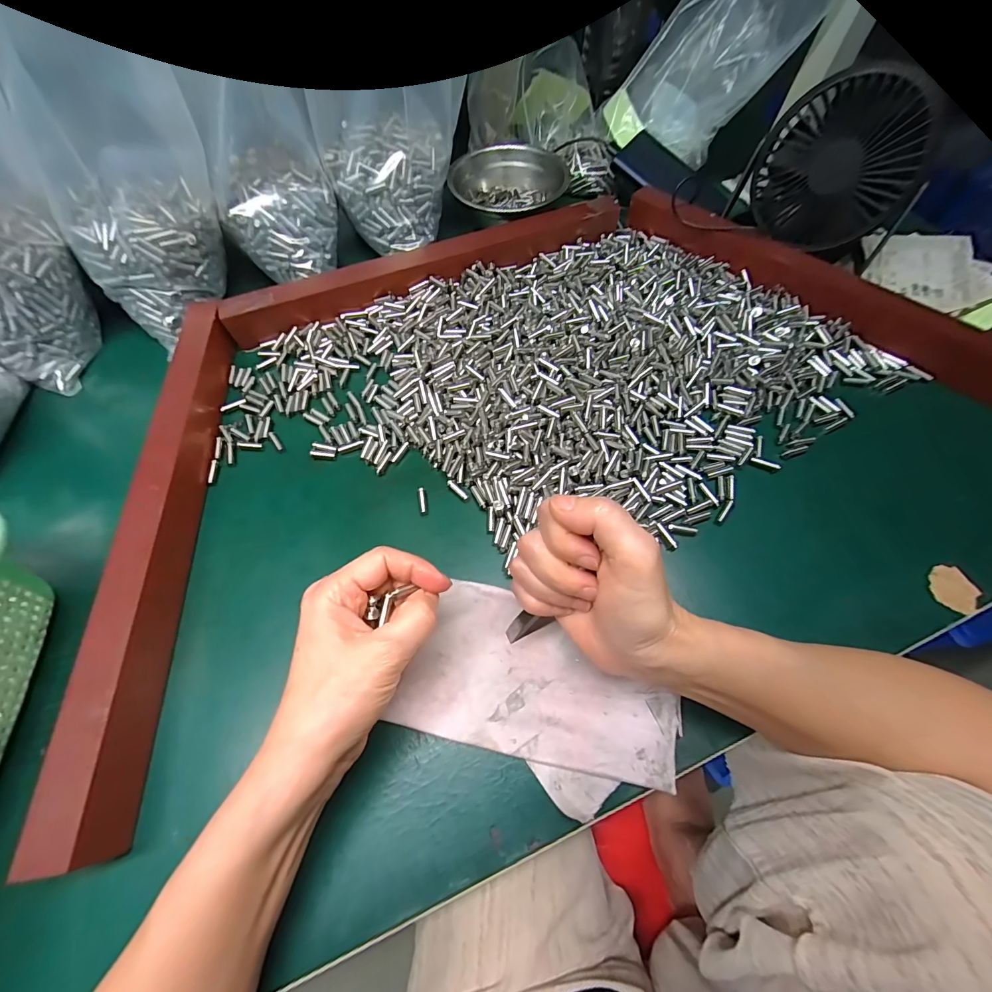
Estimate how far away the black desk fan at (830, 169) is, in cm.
36.6
